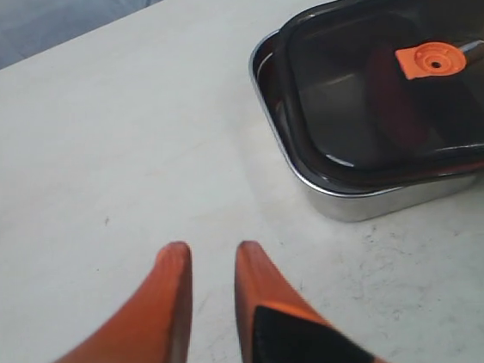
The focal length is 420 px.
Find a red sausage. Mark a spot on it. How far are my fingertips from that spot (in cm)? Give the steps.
Where the fingertips would meet: at (213, 275), depth ≈ 12.0 cm
Red sausage: at (391, 95), depth ≈ 25.2 cm
Ahead = object depth - fingertip depth = 25.2 - 12.0 = 13.2 cm
Right of the fingertips ≈ 10.7 cm
Down from the fingertips ≈ -7.2 cm
Straight-line distance = sqrt(ahead^2 + right^2 + down^2) = sqrt(13.2^2 + 10.7^2 + (-7.2)^2) = 18.5 cm
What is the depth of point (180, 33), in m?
0.45
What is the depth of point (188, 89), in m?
0.40
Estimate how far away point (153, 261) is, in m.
0.31
